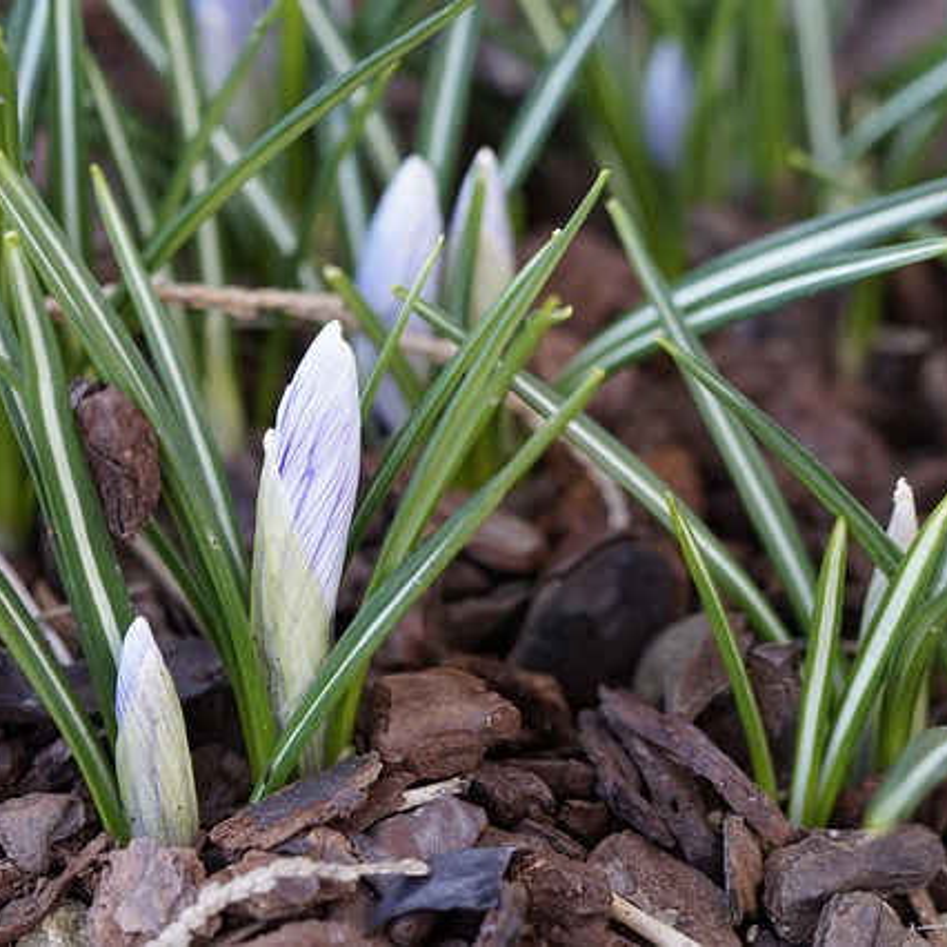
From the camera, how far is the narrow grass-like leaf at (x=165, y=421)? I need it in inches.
The camera is 11.2in from the narrow grass-like leaf at (x=165, y=421).
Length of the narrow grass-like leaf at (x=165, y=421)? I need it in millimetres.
Approximately 76mm.
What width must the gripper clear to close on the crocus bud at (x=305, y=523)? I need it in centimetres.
My estimate is 1.1cm.
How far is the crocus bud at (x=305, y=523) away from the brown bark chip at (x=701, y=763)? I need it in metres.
That's roughly 0.061m.
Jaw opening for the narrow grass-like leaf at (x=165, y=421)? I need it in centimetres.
Just about 0.5cm.
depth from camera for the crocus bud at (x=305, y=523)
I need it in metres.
It's about 0.280m away.
